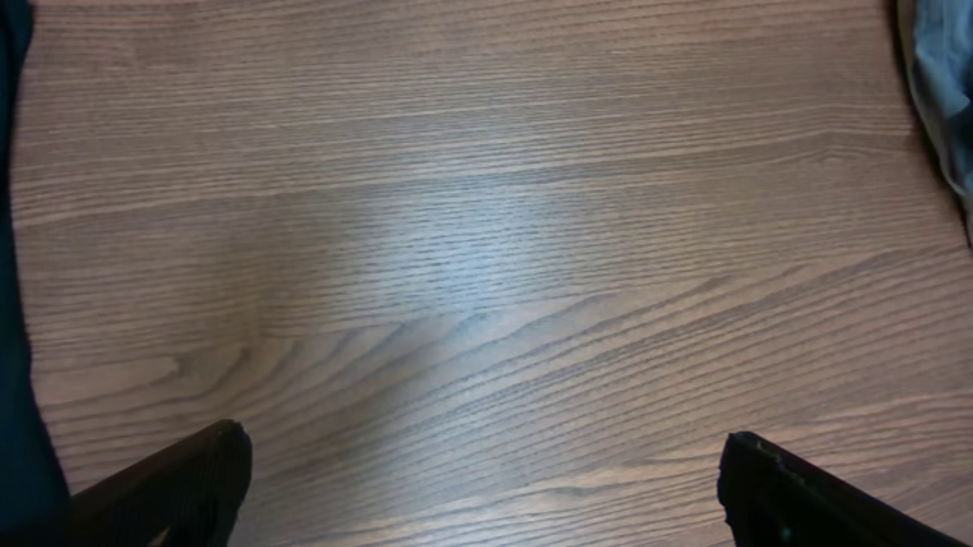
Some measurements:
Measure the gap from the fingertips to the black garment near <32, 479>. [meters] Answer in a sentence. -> The gap between the jaw tips and the black garment near <32, 479> is about 0.31 m.
